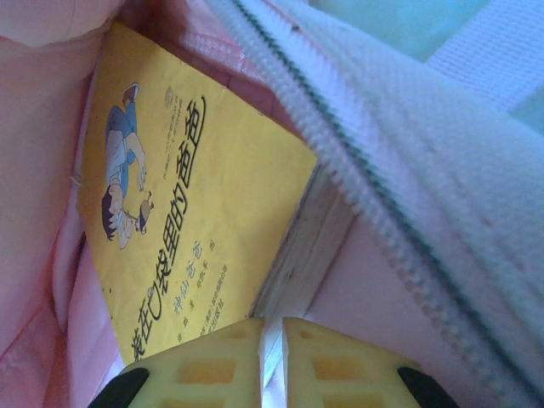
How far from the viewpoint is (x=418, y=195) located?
68 mm

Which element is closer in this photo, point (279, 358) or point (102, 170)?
point (279, 358)

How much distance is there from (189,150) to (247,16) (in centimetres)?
5.3

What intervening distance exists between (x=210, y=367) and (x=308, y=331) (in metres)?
0.024

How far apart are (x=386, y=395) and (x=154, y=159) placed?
0.124 meters

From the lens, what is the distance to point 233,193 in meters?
0.106

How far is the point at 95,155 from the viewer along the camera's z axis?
190 mm

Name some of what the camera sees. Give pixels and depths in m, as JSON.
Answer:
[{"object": "book", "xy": [200, 170], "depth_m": 0.121}]

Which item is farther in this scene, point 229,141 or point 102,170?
point 102,170

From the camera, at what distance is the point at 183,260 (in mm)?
126

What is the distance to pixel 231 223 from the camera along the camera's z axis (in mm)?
106

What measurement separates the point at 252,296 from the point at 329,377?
3.4cm

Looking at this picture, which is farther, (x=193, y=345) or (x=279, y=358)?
(x=279, y=358)

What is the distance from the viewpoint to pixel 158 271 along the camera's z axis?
0.140 meters

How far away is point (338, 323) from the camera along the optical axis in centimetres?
10.2

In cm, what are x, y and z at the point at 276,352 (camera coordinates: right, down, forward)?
(0.1, 4.7, 10.9)

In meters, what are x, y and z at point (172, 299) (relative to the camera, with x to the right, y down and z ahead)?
(-0.039, 0.036, 0.131)

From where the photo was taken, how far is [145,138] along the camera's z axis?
0.149 m
